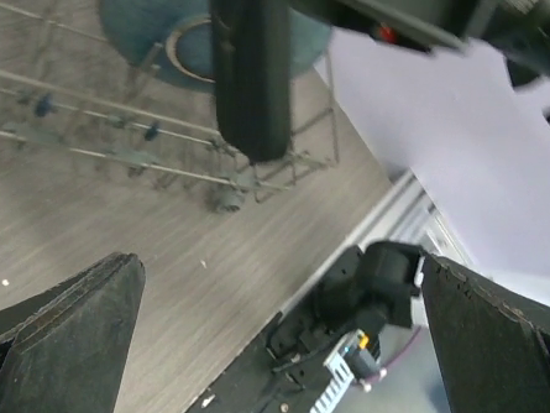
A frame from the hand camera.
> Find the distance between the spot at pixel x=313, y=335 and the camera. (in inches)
22.1 inches.
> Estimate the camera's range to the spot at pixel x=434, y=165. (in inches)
30.3 inches.
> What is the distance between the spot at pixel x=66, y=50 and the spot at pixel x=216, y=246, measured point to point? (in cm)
25.7 centimeters.
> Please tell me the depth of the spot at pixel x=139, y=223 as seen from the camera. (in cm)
49.3 centimeters.
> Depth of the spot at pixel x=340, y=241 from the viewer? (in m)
0.651 meters.
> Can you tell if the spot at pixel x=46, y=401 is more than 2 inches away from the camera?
Yes.
